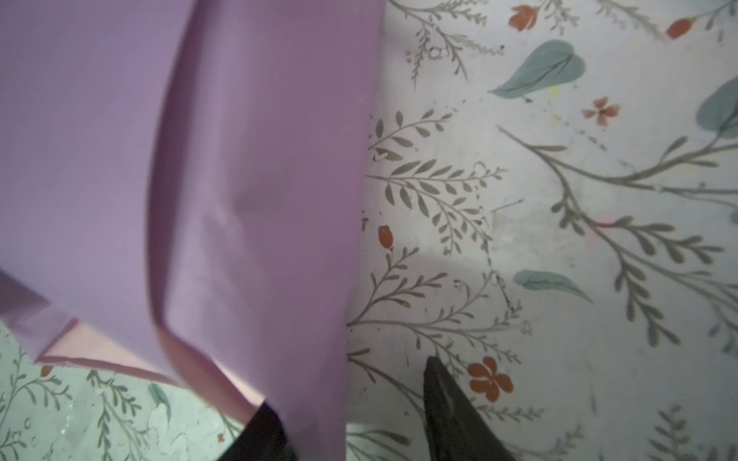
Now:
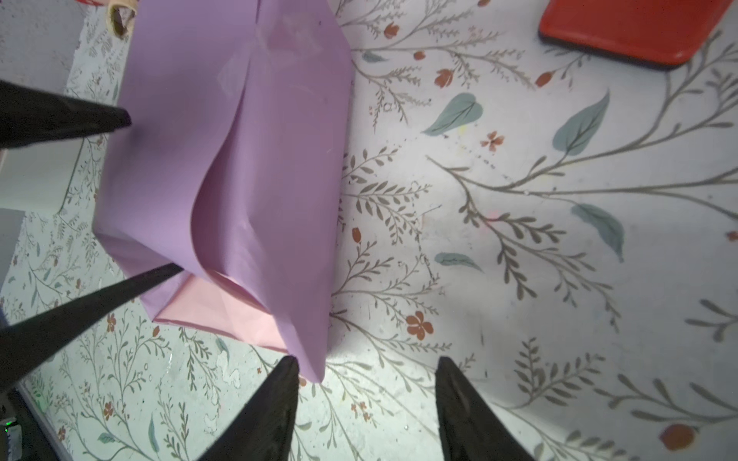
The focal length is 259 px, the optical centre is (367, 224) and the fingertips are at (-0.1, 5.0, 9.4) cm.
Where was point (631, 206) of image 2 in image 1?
out of view
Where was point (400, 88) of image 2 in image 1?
[454, 28]
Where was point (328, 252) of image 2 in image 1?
[348, 273]
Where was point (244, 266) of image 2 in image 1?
[211, 303]
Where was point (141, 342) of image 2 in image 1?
[20, 385]
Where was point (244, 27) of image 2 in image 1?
out of view
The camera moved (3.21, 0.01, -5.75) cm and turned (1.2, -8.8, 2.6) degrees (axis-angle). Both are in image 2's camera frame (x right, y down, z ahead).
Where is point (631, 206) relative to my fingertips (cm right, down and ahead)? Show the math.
In image 1: out of view, so can't triangulate
Depth ≈ 11.3 cm
Right of the camera = (x - centre x) · depth / focal length = (631 - 367) · 11.3 / 259 = 11.5 cm
Down from the camera = (y - centre y) · depth / focal length = (206 - 224) · 11.3 / 259 = -0.8 cm
From the fingertips = (right, down, depth) - fingertips = (11.5, -0.8, 11.3) - (-0.1, 5.0, 9.4) = (11.6, -5.8, 1.9) cm
Between the fingers? no
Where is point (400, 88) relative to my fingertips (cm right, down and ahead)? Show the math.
In image 1: (454, 28)
Lens distortion: small
Without the rotation = (454, 28) rotated by (-1.2, 8.8, -2.6) degrees = (490, 20)
Disparity in x = 490 - 400 = 90 px
Pixels from centre = 490 - 367 = 123 px
Depth = (focal length · move right - pixels from centre · move ahead) / disparity = (259 · 3.21 - 123 · (-5.75)) / 90 = (831.39 - (-707.25)) / 90 = 1538.64 / 90 = 17.1 cm
Right of the camera ≈ 2.2 cm
Down from the camera ≈ -8.4 cm
From the fingertips = (right, down, depth) - fingertips = (2.2, -8.4, 17.1) - (-0.1, 5.0, 9.4) = (2.3, -13.4, 7.7) cm
Between the fingers? no
